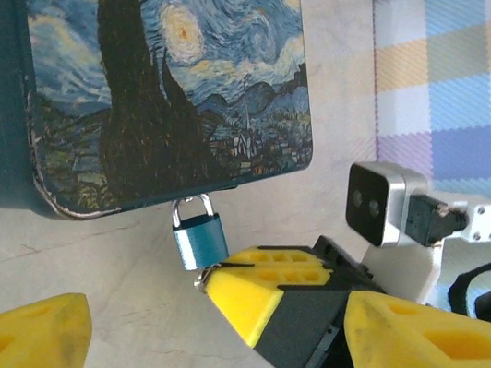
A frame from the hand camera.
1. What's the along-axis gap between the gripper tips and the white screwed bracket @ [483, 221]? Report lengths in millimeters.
About 80 millimeters.
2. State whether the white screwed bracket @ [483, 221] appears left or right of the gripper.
Right.
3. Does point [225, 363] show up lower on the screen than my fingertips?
Yes.
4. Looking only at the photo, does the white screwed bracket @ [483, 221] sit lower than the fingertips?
No.
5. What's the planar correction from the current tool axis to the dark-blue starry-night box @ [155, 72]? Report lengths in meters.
Left 0.021 meters / up 0.050 meters.
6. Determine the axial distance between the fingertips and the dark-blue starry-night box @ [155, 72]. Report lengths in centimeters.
About 5.7 centimeters.
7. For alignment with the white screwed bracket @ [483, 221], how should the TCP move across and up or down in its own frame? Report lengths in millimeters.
Right 131 millimeters / down 26 millimeters.
